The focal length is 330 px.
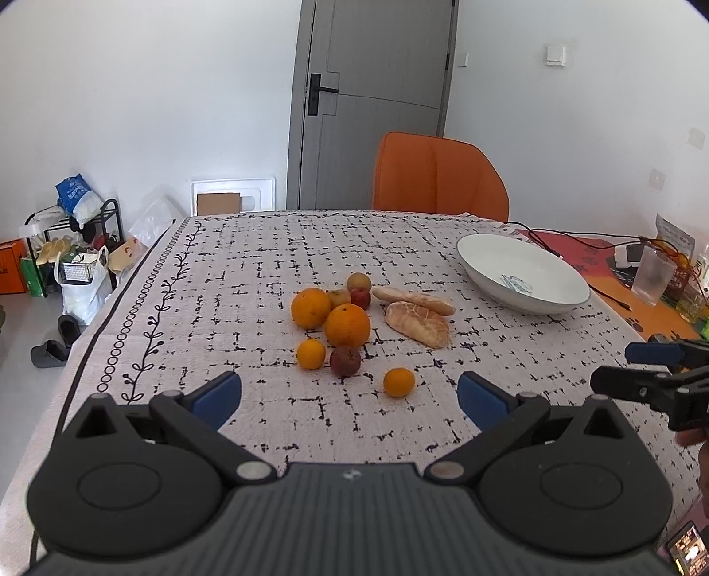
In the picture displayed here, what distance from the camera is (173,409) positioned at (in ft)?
0.257

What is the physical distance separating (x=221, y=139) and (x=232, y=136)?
0.195 ft

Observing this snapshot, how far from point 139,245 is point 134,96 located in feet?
2.768

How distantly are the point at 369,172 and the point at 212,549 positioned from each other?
1906 mm

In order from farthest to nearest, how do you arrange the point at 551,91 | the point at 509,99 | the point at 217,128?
1. the point at 217,128
2. the point at 509,99
3. the point at 551,91

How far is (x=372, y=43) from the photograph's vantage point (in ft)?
4.570

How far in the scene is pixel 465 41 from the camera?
1357mm

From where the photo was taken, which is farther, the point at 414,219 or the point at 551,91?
the point at 551,91

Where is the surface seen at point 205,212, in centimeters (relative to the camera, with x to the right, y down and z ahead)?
(-78.9, -44.8, 162.1)

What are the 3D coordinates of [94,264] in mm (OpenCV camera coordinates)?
(-1236, -152, 1222)

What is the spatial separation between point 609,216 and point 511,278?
0.743 m

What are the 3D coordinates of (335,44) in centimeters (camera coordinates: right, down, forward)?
(-8.8, -131.5, 135.8)

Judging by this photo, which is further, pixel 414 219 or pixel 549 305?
pixel 414 219

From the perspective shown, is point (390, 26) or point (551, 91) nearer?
point (551, 91)

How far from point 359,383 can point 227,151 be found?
167.2 centimetres

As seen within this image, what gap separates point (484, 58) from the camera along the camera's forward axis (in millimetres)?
1249

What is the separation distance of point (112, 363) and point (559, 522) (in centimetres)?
31.8

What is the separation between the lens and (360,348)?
0.296 metres

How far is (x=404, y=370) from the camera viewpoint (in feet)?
0.832

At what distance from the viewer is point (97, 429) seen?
66 mm

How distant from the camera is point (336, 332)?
28.2 cm

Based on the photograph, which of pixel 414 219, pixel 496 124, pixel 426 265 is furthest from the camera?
pixel 496 124

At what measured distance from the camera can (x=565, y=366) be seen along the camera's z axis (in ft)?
0.964
